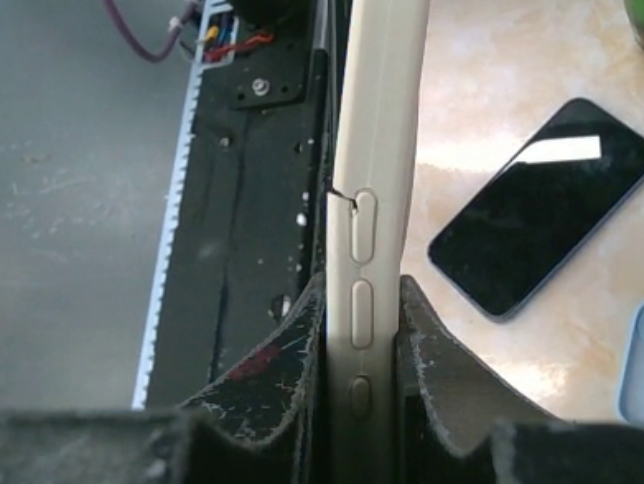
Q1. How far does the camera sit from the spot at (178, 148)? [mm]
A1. 549 millimetres

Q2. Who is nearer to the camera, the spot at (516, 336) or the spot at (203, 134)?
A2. the spot at (516, 336)

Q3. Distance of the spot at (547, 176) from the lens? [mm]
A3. 394 millimetres

